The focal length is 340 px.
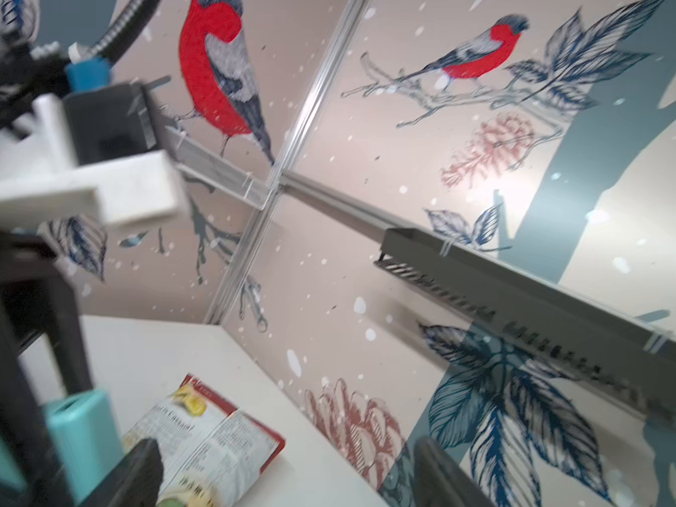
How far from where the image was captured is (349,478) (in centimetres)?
58.5

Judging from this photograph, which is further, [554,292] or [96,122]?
[554,292]

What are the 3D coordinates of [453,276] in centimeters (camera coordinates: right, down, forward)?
(15.5, 3.0, 50.0)

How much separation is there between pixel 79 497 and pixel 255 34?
81.0 centimetres

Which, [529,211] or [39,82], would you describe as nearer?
[39,82]

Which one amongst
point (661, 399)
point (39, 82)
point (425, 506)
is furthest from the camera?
point (661, 399)

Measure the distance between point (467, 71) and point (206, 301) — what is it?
31.07 inches

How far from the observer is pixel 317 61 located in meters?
0.87

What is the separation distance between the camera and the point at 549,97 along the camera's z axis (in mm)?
663

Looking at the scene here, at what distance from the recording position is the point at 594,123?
24.56 inches

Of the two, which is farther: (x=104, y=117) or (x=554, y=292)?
(x=554, y=292)

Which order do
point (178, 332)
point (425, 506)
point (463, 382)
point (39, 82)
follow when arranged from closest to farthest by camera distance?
point (425, 506) < point (39, 82) < point (463, 382) < point (178, 332)

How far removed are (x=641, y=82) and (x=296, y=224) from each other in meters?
0.66

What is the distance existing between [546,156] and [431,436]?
499 millimetres

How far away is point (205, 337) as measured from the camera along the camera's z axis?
2.469 ft

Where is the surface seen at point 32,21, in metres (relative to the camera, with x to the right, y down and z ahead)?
(-0.449, -0.321, 0.439)

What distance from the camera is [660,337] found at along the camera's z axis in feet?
1.57

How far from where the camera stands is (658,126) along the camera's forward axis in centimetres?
58.5

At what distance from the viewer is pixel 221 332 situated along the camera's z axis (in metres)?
0.83

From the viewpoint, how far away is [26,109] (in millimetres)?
109

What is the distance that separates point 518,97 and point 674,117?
0.21 meters

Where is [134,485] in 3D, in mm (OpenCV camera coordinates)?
(-47, 51, 71)

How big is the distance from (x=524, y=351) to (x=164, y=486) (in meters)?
0.55
